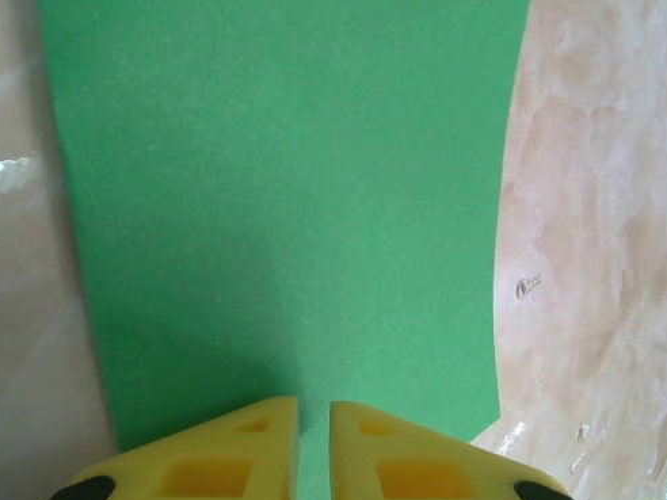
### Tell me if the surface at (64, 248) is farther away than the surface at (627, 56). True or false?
false

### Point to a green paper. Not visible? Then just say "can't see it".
(292, 172)

